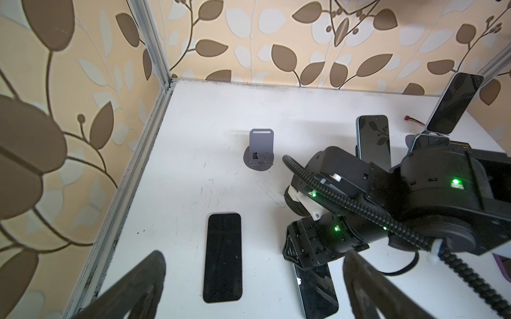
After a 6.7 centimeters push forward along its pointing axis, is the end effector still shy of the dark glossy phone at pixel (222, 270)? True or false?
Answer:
true
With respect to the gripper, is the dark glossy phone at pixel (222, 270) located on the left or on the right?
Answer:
left
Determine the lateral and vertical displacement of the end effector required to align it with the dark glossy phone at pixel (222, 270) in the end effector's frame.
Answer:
left by 5.9 centimeters and down by 24.1 centimeters
